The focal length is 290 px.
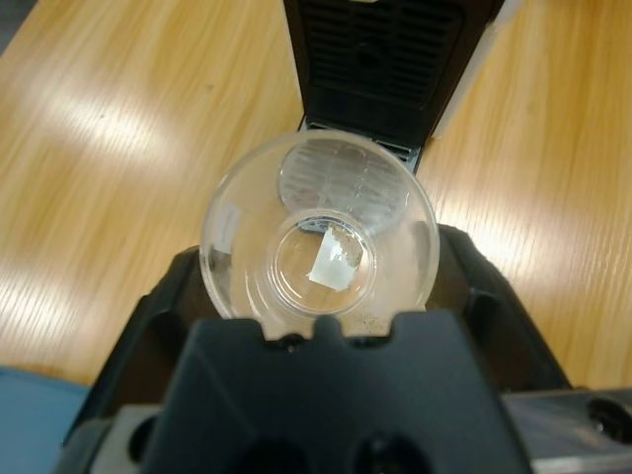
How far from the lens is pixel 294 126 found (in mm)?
232

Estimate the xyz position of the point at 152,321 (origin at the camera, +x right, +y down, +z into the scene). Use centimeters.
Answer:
(-4.6, 1.8, 7.9)

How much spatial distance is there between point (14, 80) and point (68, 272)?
8.24 inches

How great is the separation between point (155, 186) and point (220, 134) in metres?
0.065

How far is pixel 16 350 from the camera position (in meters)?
0.212

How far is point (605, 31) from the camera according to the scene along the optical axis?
9.06 inches

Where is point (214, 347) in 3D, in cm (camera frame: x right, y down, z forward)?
(-2.0, 1.7, 5.5)

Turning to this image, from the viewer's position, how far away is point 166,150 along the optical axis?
0.235 m

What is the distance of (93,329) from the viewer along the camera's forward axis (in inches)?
8.31

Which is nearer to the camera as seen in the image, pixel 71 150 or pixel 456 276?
pixel 456 276

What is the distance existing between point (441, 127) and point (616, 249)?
147 mm

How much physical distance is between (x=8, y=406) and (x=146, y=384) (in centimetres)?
23.9

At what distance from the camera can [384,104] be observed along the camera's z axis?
6.60 inches

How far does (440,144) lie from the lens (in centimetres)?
22.1

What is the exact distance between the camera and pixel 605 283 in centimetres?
19.4

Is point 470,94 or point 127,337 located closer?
point 127,337

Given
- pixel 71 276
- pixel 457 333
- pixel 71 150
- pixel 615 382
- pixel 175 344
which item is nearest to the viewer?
pixel 457 333
